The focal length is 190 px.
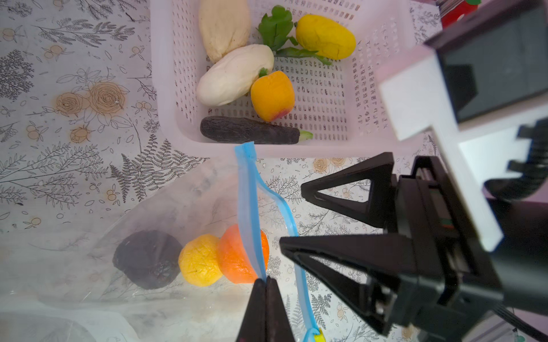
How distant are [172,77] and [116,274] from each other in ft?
0.779

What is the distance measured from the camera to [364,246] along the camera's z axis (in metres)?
0.103

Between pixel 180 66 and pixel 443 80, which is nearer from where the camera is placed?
pixel 443 80

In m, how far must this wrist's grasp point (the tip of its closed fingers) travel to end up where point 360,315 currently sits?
0.072

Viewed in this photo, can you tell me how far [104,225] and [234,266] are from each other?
184 millimetres

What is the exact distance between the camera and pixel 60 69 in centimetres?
24.6

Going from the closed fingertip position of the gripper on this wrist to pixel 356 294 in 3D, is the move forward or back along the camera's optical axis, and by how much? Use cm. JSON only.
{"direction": "forward", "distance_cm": 3.2}

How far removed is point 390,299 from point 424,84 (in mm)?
96

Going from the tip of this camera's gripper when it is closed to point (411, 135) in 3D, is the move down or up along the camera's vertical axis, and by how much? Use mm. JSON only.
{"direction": "up", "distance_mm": 69}

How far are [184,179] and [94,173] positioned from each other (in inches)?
4.25

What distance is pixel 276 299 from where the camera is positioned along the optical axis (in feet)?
0.254

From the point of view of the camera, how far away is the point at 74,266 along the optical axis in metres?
0.234

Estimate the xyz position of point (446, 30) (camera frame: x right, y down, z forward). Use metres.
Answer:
(0.068, -0.053, 0.072)

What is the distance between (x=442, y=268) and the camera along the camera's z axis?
8.9cm

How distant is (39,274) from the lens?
8.80 inches

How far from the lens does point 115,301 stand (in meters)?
0.243

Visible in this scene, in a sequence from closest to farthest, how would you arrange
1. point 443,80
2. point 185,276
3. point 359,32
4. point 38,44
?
1. point 443,80
2. point 185,276
3. point 38,44
4. point 359,32

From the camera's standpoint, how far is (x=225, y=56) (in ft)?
0.871

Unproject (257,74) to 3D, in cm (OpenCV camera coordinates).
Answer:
(-1.3, -14.4, 27.9)

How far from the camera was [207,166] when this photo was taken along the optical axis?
28.9 cm

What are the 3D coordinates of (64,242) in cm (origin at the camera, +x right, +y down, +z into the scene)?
(-24.5, 7.1, 23.3)

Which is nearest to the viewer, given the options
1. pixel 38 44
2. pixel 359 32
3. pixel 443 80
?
pixel 443 80

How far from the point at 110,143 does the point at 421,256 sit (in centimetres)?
33.4

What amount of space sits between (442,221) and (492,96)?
0.059 metres

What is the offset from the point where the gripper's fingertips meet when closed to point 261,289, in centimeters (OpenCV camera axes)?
(-0.1, -0.6, -1.1)

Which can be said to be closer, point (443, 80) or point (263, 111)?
point (443, 80)

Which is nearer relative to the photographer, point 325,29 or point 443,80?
point 443,80
